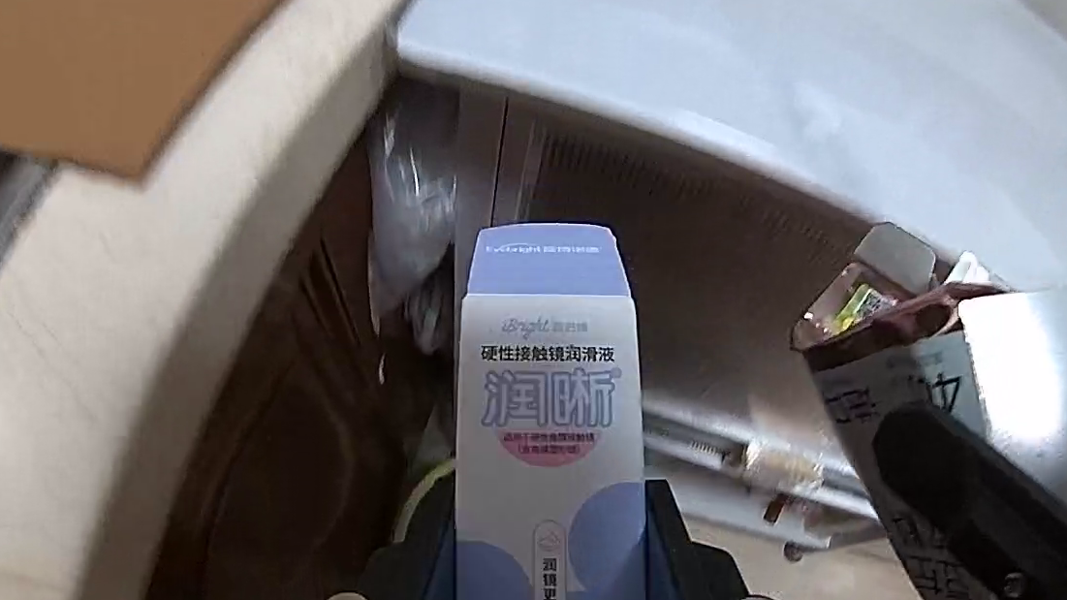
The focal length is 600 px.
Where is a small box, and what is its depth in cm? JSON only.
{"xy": [549, 467], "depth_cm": 10.0}
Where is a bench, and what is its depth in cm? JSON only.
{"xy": [90, 312], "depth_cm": 12.1}
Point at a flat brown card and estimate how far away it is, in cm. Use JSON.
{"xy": [90, 20], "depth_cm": 15.3}
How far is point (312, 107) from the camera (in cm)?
15.7
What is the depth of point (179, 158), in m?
0.141
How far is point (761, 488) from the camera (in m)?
0.466
